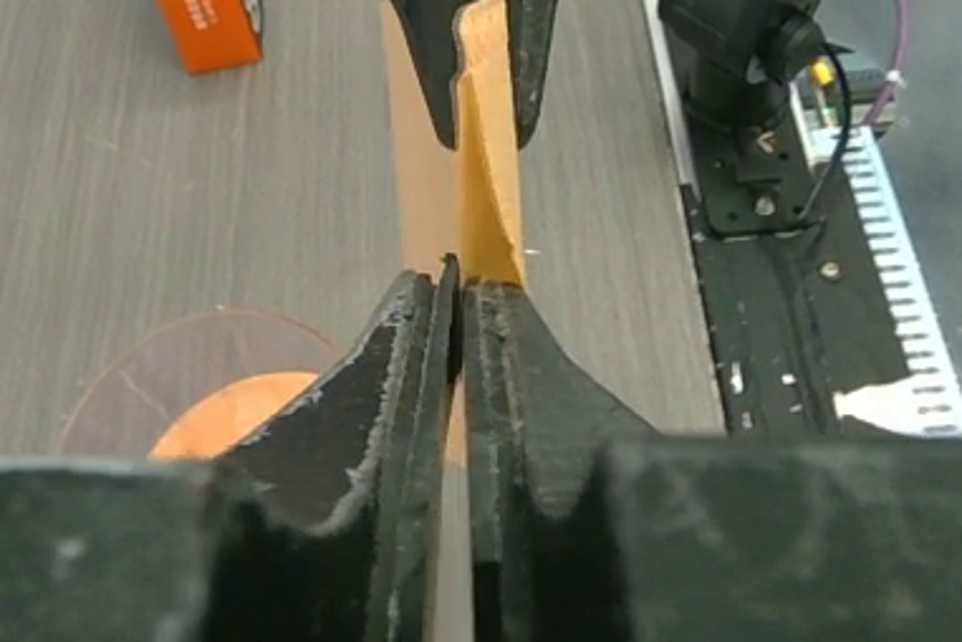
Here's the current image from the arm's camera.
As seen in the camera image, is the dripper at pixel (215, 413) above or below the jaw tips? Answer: below
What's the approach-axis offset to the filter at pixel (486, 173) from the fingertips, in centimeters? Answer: 0.6 centimeters
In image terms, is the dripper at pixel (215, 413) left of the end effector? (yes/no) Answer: yes
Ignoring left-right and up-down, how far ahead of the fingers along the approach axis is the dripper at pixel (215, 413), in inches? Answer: 4.2 inches
